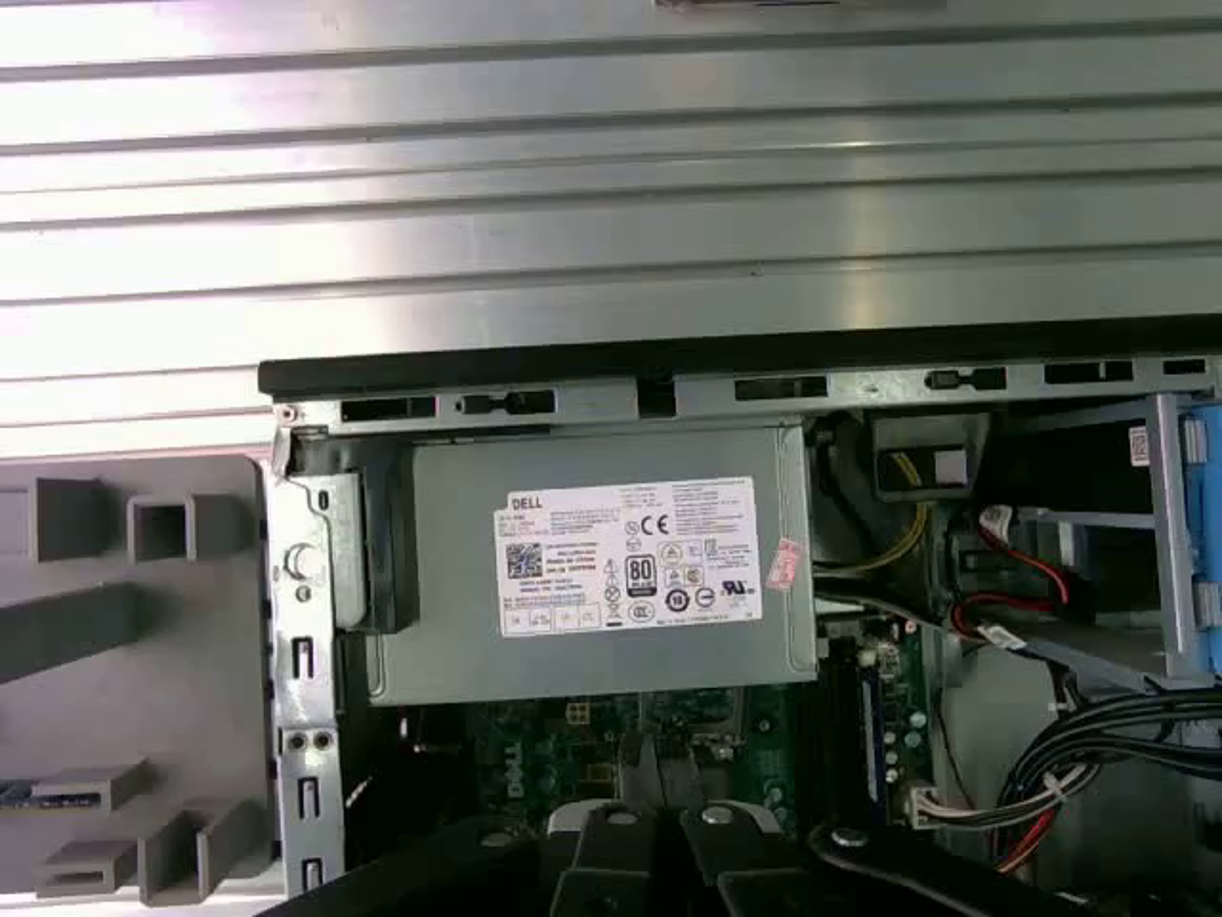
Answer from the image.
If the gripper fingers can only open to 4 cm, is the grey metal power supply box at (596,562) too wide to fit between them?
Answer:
yep
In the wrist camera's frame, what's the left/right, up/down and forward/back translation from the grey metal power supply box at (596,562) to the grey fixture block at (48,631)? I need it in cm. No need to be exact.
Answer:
23 to the left, 4 down and 9 forward
